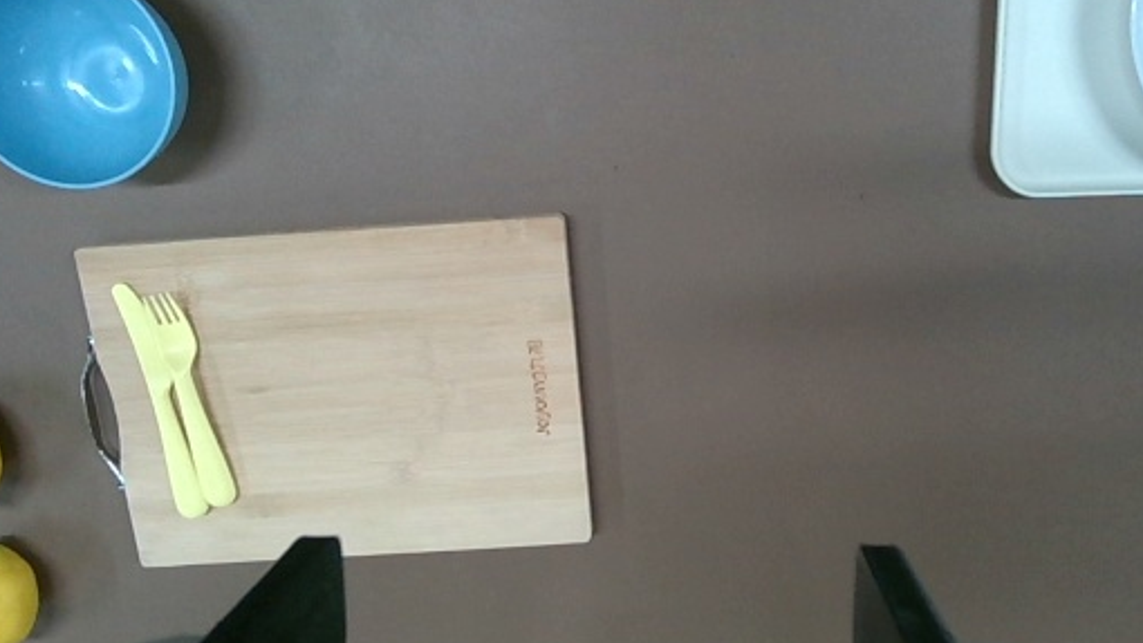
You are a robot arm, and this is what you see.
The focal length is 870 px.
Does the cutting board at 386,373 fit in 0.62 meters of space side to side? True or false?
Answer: true
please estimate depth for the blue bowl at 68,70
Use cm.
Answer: roughly 55.2 centimeters
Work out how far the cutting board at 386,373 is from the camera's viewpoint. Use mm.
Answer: roughly 602 millimeters
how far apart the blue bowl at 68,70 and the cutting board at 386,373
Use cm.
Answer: roughly 28.0 centimeters
